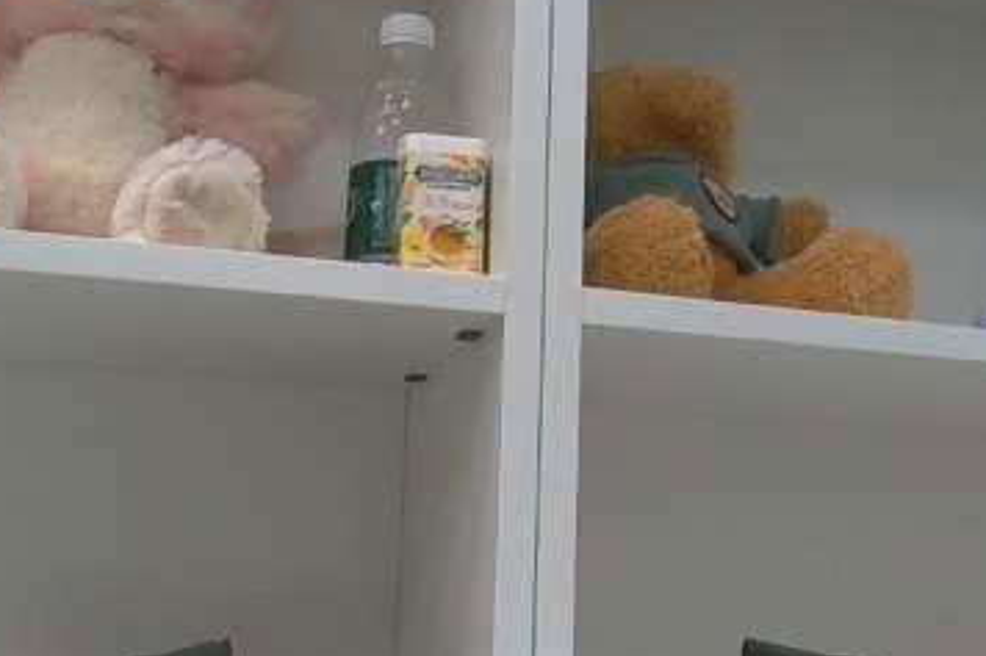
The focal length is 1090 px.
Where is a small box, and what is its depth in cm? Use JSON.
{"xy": [444, 170], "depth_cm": 54.4}
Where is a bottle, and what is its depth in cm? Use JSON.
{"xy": [397, 106], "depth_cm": 61.8}
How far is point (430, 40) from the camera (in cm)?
63.2
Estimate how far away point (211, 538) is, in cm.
70.1
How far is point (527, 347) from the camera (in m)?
0.509
